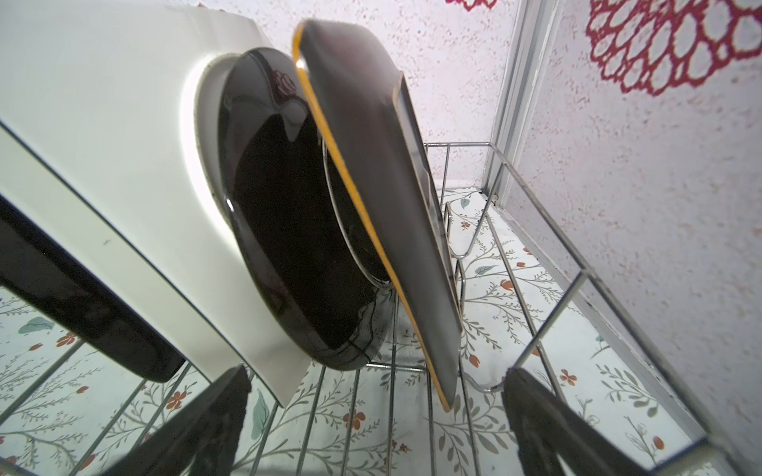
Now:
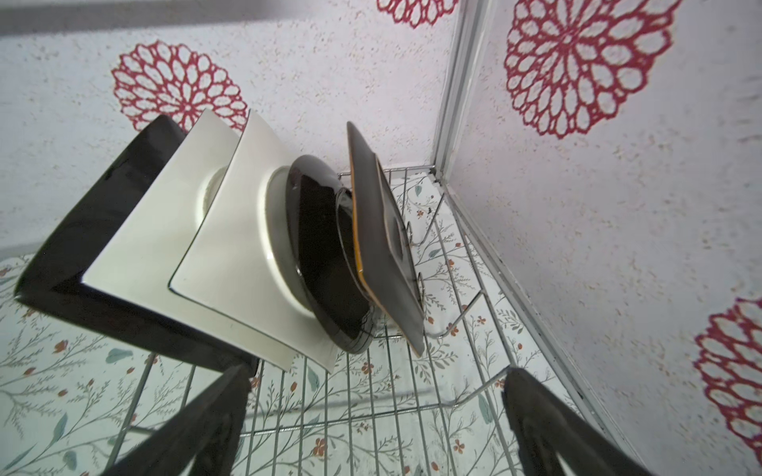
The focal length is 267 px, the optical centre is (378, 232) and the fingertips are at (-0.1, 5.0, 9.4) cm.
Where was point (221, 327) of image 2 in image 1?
[87, 235]
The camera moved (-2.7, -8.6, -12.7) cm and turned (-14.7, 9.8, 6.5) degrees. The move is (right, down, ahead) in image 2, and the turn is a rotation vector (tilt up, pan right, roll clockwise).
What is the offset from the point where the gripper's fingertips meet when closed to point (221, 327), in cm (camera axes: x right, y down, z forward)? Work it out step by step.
Same point in image 1: (87, 235)
Lens distortion: small
With the camera's turn undone = (87, 235) rotated by (14.7, -9.8, -6.5) degrees = (-45, 203)
Disparity in x = -45 − 221 = -266 px
Pixels from centre = -45 − 378 = -423 px
Depth = (focal length × move right − pixels from centre × move ahead) ÷ disparity = (267 × (-2.7) − (-423) × (-12.7)) ÷ (-266) = (-720.9 − 5372.1) ÷ (-266) = -6093 ÷ (-266) = 22.9 cm
Right of the camera ≈ -13.5 cm
Down from the camera ≈ 7.7 cm
Offset = (right, down, depth) − fingertips = (-13.5, 7.7, 22.9) − (-0.1, 5.0, 9.4) = (-13.4, 2.7, 13.5) cm
Between the fingers? no
